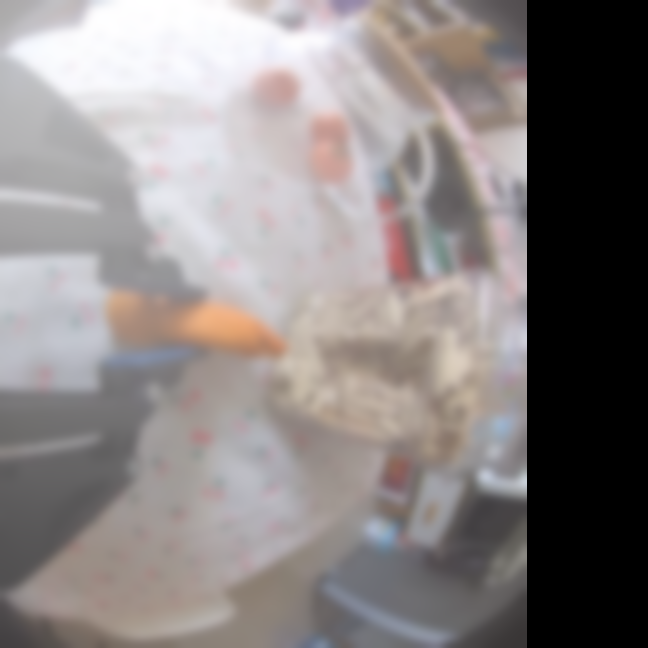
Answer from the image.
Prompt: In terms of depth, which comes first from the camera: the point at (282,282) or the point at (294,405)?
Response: The point at (294,405)

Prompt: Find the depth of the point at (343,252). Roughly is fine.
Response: Approx. 192 mm

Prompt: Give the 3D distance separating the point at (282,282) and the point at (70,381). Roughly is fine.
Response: Approx. 138 mm

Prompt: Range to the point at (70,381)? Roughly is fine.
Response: Approx. 94 mm

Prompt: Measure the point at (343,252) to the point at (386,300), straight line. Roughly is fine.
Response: Approx. 97 mm

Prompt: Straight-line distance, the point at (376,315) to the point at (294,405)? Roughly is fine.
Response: Approx. 65 mm

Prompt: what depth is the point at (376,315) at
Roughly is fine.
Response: Approx. 110 mm

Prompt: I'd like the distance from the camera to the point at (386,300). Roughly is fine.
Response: Approx. 108 mm

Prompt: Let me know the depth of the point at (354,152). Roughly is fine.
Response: Approx. 139 mm

